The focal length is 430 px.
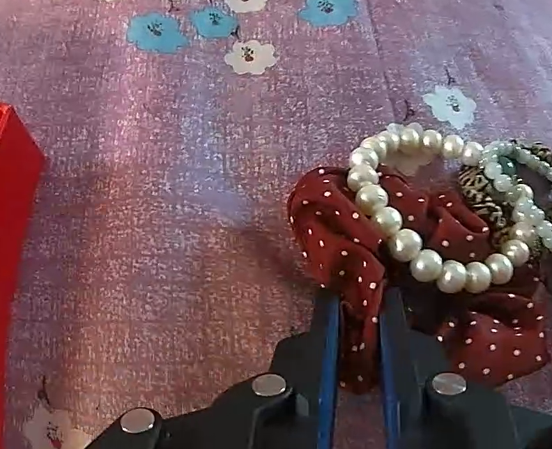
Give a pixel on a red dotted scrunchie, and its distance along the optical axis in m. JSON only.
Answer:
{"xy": [334, 226], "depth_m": 0.124}

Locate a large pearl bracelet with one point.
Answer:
(403,244)

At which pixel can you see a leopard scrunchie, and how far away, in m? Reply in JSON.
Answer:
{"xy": [477, 191], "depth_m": 0.138}

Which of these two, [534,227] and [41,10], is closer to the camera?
[534,227]

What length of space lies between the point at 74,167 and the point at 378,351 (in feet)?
0.385

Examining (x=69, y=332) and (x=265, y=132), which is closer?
(x=69, y=332)

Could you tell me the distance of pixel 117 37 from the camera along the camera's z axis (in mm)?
160

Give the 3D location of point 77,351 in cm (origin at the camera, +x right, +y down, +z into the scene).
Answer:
(-6.5, 4.1, 12.4)

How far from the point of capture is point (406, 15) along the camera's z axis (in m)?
0.182

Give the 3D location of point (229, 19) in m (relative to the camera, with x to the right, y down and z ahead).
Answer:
(-0.023, -0.087, 0.169)

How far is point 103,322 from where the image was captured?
0.128 m

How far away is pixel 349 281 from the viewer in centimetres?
11.8

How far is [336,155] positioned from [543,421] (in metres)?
0.114

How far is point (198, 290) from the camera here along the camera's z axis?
0.134 meters

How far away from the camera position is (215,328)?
131 millimetres

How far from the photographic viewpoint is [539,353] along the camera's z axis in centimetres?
11.0

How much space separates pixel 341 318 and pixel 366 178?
0.047 m

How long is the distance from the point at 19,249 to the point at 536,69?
24.5 cm

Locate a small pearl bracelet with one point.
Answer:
(530, 212)

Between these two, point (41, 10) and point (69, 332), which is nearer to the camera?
point (69, 332)

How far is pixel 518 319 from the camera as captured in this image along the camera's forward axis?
0.382 feet
